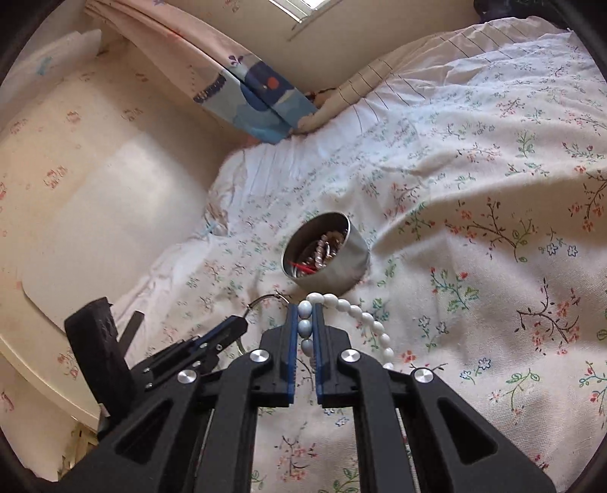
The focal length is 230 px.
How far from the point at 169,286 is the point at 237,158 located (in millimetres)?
620

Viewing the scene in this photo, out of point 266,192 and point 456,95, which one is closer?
point 456,95

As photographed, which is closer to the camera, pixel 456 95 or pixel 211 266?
pixel 456 95

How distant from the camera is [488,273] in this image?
5.04 inches

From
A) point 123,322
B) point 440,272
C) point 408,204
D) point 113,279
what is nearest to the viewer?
point 440,272

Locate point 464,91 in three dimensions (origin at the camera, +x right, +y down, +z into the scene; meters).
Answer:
(0.281, -0.287, 0.260)

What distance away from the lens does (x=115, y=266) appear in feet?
2.19

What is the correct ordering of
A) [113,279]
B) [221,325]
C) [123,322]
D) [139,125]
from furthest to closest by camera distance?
[139,125]
[113,279]
[123,322]
[221,325]

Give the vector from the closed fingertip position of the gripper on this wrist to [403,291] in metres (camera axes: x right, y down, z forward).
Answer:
(0.084, -0.004, 0.058)

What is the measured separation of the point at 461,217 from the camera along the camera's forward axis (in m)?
0.16

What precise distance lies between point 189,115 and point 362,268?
1.34m

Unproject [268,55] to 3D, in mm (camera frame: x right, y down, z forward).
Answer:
(-174, -951, 803)

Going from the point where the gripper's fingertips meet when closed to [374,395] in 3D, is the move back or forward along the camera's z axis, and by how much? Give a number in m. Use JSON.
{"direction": "back", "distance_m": 0.071}

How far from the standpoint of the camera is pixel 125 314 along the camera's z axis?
1.650 feet

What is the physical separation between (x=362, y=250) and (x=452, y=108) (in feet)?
0.93

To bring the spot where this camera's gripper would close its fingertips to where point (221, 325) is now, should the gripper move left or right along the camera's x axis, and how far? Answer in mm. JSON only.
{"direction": "left", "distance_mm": 79}

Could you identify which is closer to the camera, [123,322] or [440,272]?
[440,272]

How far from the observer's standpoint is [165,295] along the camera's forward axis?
502mm

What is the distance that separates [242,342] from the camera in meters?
0.29

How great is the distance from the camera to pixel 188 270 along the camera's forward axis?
556mm

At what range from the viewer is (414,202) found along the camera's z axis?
219 millimetres

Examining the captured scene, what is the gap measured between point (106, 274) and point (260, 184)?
2.227 feet

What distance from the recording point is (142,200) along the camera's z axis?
79.8 cm

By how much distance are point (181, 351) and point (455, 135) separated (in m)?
0.40

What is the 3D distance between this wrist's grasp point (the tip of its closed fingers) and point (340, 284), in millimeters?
127

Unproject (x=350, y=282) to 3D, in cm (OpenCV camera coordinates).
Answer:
(5.0, 3.0, 25.0)

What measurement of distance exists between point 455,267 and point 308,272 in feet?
0.55
